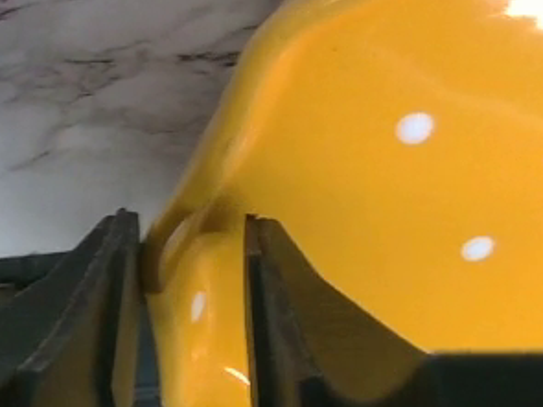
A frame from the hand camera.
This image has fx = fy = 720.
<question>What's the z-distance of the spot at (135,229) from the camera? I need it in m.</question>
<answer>about 0.144 m</answer>
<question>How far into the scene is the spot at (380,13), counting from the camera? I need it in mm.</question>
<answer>about 134 mm</answer>
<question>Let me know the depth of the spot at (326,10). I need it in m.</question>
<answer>about 0.128 m</answer>
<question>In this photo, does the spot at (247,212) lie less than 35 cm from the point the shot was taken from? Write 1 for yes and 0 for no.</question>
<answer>1</answer>
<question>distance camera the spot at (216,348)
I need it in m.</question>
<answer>about 0.166 m</answer>
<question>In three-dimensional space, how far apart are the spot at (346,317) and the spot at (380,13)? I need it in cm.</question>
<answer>about 6.5 cm</answer>
